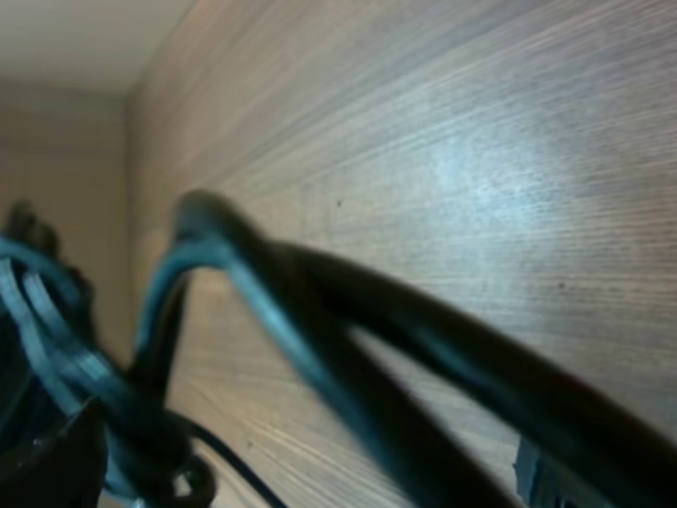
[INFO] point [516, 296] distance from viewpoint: 10.9 inches
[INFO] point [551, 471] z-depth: 3.2 inches
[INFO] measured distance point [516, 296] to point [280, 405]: 11.4 inches
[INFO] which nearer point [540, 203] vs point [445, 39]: Point [540, 203]
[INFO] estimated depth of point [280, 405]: 19.2 inches
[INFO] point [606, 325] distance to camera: 9.3 inches
